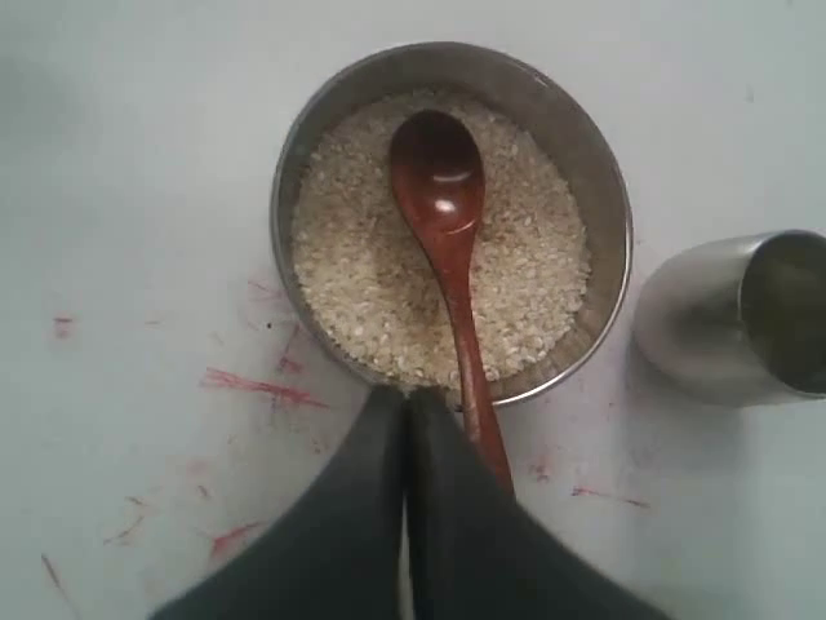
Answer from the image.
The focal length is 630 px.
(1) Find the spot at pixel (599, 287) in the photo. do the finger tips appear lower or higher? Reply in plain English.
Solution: The finger tips are lower in the photo.
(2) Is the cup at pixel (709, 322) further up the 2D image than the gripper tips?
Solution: Yep.
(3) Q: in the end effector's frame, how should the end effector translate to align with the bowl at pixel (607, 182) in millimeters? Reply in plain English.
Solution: 77 mm to the right and 22 mm up in the tool frame.
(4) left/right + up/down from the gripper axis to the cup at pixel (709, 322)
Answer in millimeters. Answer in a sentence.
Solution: The in-plane displacement from the gripper axis to the cup at pixel (709, 322) amounts to 126 mm to the right and 37 mm down.
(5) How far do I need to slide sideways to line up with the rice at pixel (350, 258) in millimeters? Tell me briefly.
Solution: 21 mm to the left, more or less.
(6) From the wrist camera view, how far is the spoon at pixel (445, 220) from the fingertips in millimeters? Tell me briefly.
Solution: Close to 123 mm.
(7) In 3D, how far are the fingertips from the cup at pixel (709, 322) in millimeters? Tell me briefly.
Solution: approx 194 mm
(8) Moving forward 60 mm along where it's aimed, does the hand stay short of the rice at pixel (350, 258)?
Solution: yep
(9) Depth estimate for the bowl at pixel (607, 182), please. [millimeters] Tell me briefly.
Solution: About 246 mm.
